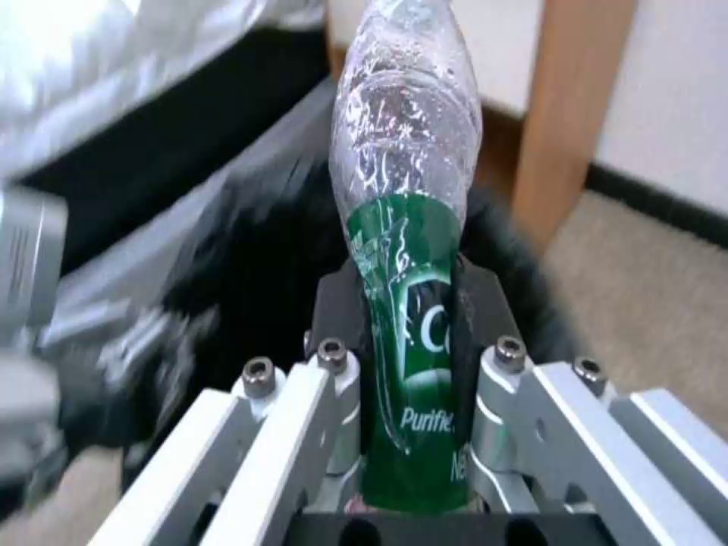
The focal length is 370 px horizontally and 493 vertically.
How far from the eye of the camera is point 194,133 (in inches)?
23.60

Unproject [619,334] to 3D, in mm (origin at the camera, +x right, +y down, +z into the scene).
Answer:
(414, 72, 594)

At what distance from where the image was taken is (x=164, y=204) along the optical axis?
59.8cm

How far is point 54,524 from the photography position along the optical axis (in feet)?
1.79

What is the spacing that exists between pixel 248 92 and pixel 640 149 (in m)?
0.72

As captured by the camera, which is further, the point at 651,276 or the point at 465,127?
the point at 651,276

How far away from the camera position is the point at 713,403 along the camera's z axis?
51.9cm

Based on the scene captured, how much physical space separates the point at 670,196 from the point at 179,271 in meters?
0.82

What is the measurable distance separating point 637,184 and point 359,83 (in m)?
0.79

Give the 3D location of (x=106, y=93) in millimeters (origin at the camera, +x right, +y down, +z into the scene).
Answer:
(-338, -179, 479)

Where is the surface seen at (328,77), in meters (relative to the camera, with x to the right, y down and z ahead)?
(-0.074, -0.308, 0.762)

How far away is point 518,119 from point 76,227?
24.69 inches

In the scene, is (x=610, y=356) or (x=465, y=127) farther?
(x=610, y=356)

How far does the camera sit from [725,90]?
1.853 feet

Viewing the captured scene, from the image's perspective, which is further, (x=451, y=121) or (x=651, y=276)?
(x=651, y=276)

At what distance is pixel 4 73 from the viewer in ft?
1.33

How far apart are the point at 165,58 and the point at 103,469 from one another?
488 millimetres

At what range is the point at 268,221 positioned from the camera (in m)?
0.24

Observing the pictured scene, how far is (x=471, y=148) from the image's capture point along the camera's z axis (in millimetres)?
126

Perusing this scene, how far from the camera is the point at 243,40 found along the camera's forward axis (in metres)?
0.61

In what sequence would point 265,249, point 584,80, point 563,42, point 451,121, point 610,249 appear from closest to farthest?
point 451,121
point 265,249
point 563,42
point 584,80
point 610,249

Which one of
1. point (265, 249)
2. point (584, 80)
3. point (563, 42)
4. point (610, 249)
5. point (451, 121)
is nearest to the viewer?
point (451, 121)

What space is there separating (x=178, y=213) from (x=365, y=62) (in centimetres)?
56.5
